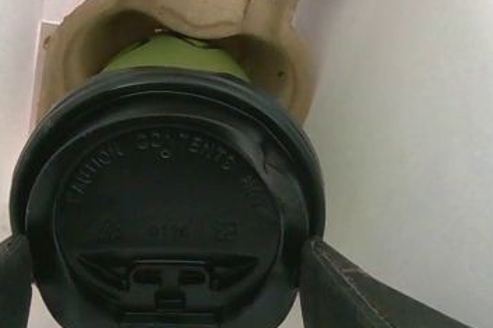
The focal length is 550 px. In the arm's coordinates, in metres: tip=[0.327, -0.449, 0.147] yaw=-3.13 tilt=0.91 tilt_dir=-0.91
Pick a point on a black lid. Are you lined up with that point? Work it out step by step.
Black lid: pixel (166, 196)
Spot straight below the gripper: (167, 250)
Offset right in the picture ≈ 0.003 m
Offset up in the picture ≈ 0.016 m
Picture right, in the arm's axes = (cos(yaw), sin(yaw)) = (cos(-3.13), sin(-3.13)) = (-1.000, -0.012)
Picture up, in the arm's axes = (-sin(yaw), cos(yaw)) = (0.012, -1.000)
Move = offset right * picture right + offset up * picture up = 0.003 * (-1.000, -0.012) + 0.016 * (0.012, -1.000) = (-0.003, -0.016) m
New position = tip + move = (0.327, -0.449) + (-0.003, -0.016) = (0.324, -0.465) m
Distance to move = sqrt((-0.003)^2 + (-0.016)^2) = 0.016 m
Lined up (within 0.02 m)? 0.016 < 0.02, so yes
